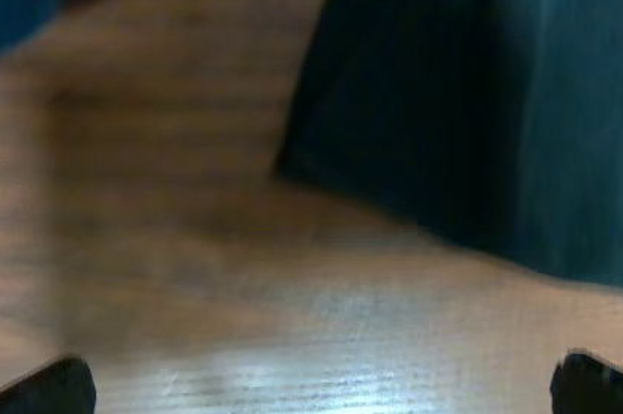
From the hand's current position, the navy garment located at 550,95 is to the right.
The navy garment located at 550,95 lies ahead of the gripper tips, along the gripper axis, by 6.6 centimeters.
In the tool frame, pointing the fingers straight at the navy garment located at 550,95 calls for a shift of 6.4 centimeters right and 4.0 centimeters up.
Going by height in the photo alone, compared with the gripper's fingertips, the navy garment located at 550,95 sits higher.
